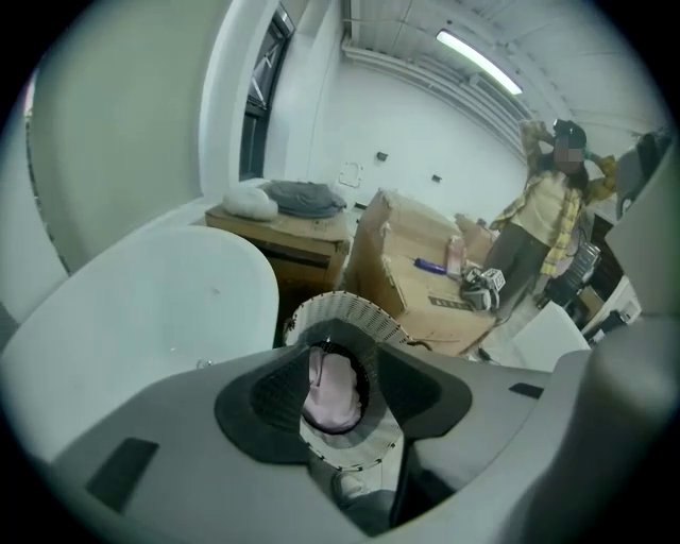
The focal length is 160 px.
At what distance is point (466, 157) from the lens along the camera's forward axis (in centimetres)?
212.1

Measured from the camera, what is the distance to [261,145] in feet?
4.17

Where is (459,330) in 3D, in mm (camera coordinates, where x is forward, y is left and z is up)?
(534, -480, -252)

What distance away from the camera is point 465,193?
2492 mm

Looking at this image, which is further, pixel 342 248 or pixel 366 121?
pixel 366 121

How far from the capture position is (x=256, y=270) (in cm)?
34.2

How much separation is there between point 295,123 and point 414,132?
2.04m

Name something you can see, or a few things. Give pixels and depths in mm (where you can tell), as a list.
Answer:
- cloth (332,395)
- basket (356,310): 553 mm
- person (543,228)

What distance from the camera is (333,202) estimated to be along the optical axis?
0.66 metres

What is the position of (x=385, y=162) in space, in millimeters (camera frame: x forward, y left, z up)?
(2399, -772, 1822)

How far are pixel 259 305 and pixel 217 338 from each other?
13.79 inches

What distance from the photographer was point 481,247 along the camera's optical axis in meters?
2.02

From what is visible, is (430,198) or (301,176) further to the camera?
(430,198)

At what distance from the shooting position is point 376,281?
66.9cm

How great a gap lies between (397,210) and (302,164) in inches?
71.79

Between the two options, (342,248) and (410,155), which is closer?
(342,248)

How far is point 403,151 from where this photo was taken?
2.26 metres

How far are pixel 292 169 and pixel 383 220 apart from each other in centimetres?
151.1
